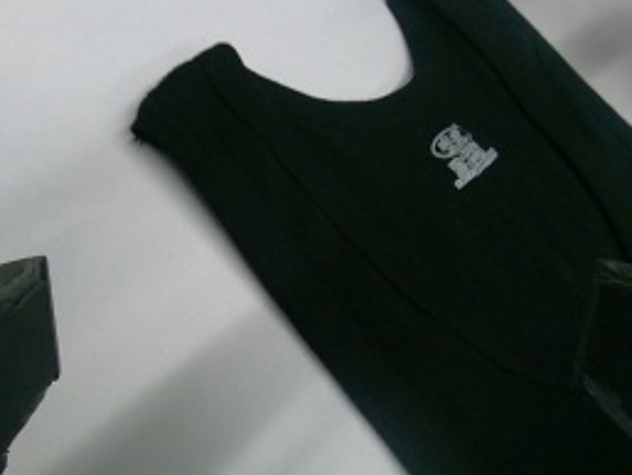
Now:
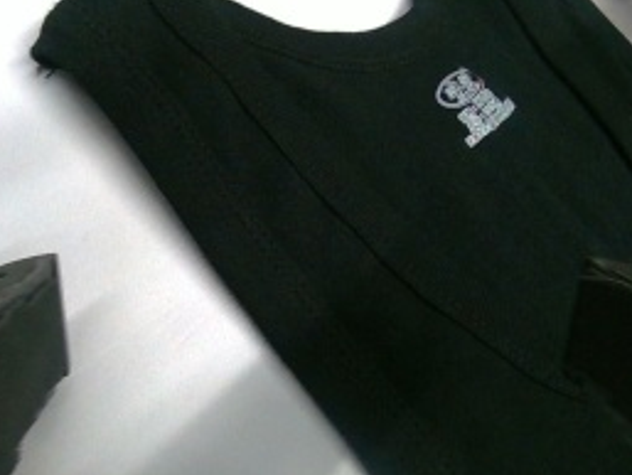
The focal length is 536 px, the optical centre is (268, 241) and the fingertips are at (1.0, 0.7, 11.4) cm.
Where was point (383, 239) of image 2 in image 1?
[385, 260]
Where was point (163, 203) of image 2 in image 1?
[226, 236]
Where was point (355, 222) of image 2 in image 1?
[364, 248]
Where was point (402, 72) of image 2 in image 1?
[403, 130]
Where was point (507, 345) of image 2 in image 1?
[482, 340]
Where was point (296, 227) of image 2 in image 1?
[319, 252]
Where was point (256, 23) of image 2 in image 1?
[290, 98]
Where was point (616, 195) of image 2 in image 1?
[581, 226]
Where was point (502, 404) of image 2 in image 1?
[475, 383]
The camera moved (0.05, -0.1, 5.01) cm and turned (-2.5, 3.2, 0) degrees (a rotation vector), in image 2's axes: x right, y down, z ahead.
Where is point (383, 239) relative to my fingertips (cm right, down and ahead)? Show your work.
Match in image 1: (385, 260)
Lens distortion: small
With the camera's turn undone = (385, 260) rotated by (2.5, -3.2, 0) degrees = (354, 237)
Parallax in x = 354 - 383 = -29 px
Pixels from centre = 354 - 268 = 86 px
Depth = (focal length × move right - pixels from centre × move ahead) / parallax = (536 × 0.05 - 86 × 5.01) / (-29) = (26.8 - 430.86) / (-29) = -404.06 / (-29) = 13.9 cm
Right of the camera = (x - centre x) × depth / focal length = (383 - 268) × 13.9 / 536 = 3.0 cm
Down from the camera = (y - centre y) × depth / focal length = (239 - 241) × 13.9 / 536 = -0.1 cm
Offset = (right, down, depth) - fingertips = (3.0, -0.1, 13.9) - (1.0, 0.7, 11.4) = (2.0, -0.8, 2.5) cm
Between the fingers? no
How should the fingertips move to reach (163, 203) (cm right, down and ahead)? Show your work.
Match in image 1: (226, 236)
Lens distortion: small
With the camera's turn undone = (226, 236) rotated by (2.5, -3.2, 0) degrees = (196, 212)
Parallax in x = 196 - 163 = 33 px
Pixels from centre = 196 - 268 = -72 px
Depth = (focal length × move right - pixels from centre × move ahead) / parallax = (536 × 0.05 - (-72) × 5.01) / 33 = (26.8 - (-360.72)) / 33 = 387.52 / 33 = 11.7 cm
Right of the camera = (x - centre x) × depth / focal length = (163 - 268) × 11.7 / 536 = -2.3 cm
Down from the camera = (y - centre y) × depth / focal length = (203 - 241) × 11.7 / 536 = -0.8 cm
Offset = (right, down, depth) - fingertips = (-2.3, -0.8, 11.7) - (1.0, 0.7, 11.4) = (-3.3, -1.5, 0.3) cm
Between the fingers? maybe
